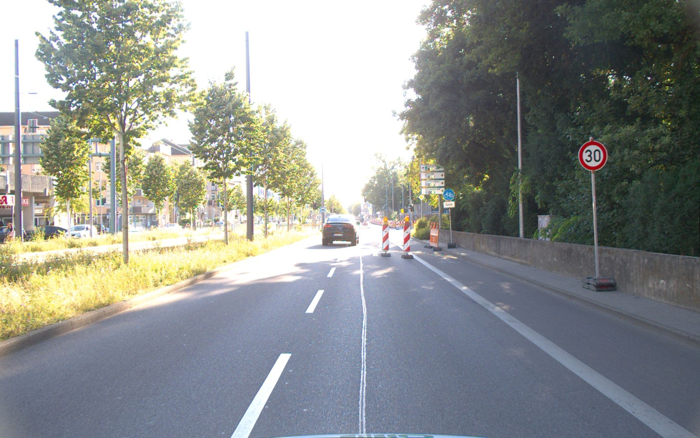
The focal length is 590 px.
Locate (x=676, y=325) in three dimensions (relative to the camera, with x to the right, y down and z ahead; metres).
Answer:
(4.43, 1.45, 8.13)

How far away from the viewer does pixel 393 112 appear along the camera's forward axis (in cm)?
2951

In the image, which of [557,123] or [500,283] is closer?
[500,283]

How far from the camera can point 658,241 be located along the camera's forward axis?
11697 millimetres

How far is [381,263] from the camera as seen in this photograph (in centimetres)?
2110

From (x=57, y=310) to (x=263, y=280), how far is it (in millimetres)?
6918

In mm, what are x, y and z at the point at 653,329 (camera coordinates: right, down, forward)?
(4267, 1553, 8434)

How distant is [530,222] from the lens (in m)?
23.0

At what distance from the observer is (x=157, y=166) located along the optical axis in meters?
53.0

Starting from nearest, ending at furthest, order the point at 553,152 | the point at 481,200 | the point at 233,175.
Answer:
the point at 553,152
the point at 233,175
the point at 481,200

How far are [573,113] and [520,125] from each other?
4879mm

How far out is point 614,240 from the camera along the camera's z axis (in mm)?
14867

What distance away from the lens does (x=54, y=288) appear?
33.9 ft

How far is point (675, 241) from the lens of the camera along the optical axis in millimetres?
11210

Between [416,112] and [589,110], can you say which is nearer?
[589,110]

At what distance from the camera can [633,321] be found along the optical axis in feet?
29.8

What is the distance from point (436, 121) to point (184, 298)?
17649 millimetres

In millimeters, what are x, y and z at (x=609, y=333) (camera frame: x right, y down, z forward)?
(3493, 1547, 8095)

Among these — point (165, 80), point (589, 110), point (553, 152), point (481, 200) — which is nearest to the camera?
point (165, 80)

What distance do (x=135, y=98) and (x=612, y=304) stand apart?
10.3 meters

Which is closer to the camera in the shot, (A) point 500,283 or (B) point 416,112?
(A) point 500,283

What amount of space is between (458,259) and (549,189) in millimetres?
6494

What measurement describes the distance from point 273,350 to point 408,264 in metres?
14.2
